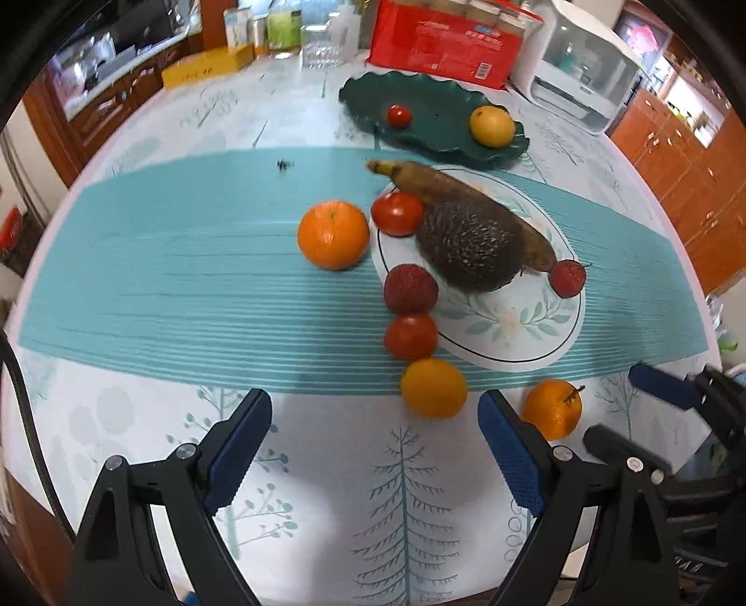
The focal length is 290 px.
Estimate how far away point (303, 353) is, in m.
0.164
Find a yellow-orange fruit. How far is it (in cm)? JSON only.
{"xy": [433, 388], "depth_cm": 13.8}
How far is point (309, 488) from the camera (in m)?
0.133
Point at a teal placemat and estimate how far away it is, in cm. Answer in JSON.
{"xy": [186, 260], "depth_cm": 18.0}
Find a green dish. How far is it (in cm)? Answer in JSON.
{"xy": [433, 116], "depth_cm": 28.9}
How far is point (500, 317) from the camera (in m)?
0.189
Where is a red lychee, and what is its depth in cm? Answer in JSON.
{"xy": [566, 278], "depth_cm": 18.9}
